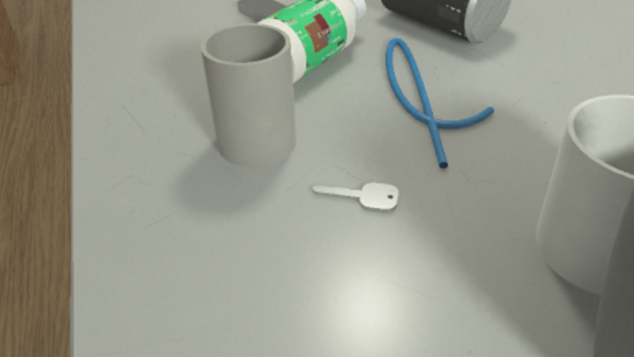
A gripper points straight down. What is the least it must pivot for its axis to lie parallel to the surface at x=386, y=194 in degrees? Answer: 89
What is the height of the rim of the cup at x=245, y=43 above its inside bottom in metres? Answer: 0.076
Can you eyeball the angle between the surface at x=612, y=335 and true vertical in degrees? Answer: 7
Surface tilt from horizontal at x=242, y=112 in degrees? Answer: 90
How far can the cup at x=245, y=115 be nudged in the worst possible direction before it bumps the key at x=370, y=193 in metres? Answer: 0.040
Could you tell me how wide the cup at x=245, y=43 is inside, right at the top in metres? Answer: 0.052
